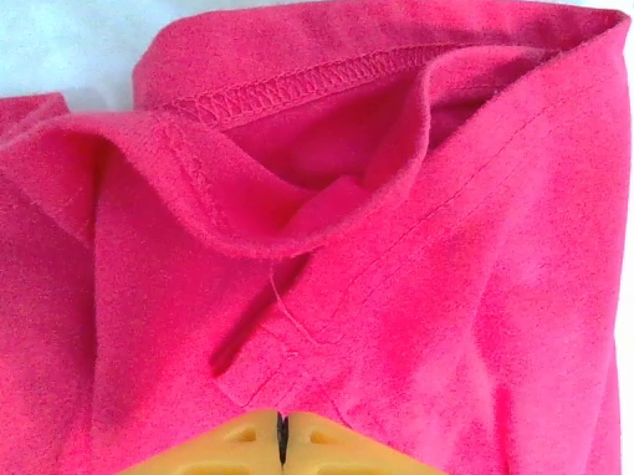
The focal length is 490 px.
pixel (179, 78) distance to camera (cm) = 10.0
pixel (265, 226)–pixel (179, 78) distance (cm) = 3.5
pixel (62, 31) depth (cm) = 9.7
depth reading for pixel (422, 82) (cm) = 11.8
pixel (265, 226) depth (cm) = 10.5
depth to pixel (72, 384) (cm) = 9.9
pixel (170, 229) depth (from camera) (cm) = 10.0
